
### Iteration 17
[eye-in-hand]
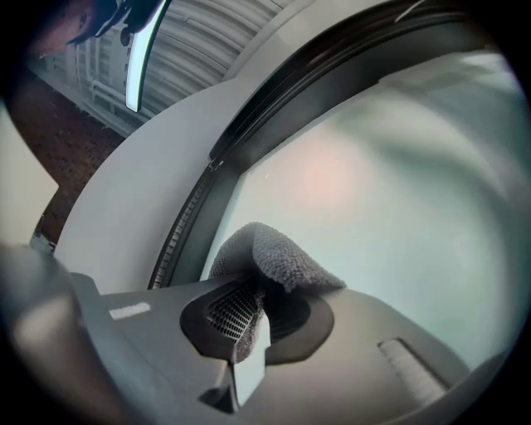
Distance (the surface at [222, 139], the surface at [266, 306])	34.1 cm
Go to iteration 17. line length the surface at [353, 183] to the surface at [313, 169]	5.6 cm

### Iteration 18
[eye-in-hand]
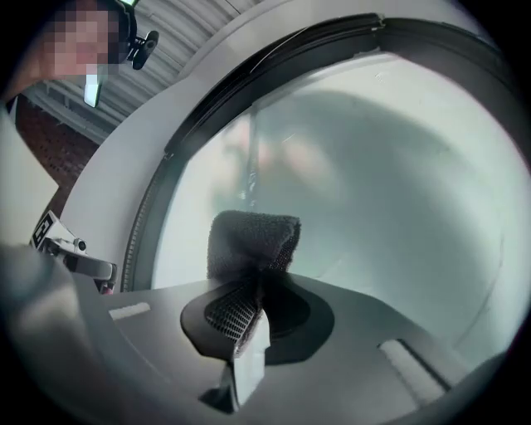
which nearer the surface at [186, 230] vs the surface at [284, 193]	The surface at [284, 193]
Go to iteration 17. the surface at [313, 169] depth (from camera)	14.2 cm

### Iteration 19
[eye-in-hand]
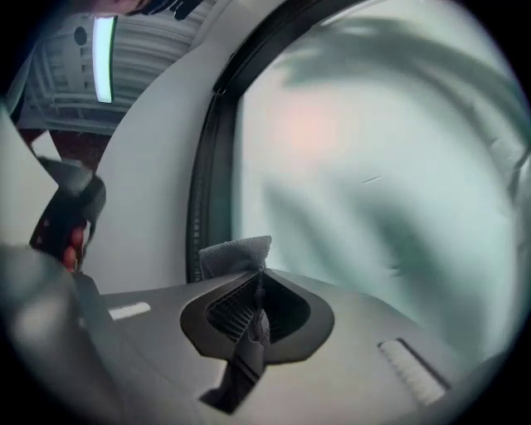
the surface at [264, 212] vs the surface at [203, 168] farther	The surface at [203, 168]
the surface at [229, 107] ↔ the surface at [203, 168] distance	30.3 cm
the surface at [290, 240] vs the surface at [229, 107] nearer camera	The surface at [290, 240]
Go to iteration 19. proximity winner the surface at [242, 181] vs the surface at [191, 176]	The surface at [242, 181]
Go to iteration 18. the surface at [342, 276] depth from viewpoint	7.6 cm
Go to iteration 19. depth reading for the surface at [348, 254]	10.3 cm
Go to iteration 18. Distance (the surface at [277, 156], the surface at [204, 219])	15.8 cm
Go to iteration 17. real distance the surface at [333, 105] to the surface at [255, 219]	24.2 cm
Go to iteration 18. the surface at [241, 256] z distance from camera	9.8 cm
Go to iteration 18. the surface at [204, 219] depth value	20.6 cm
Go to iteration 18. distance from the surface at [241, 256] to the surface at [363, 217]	10.2 cm
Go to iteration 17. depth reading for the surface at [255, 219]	18.8 cm
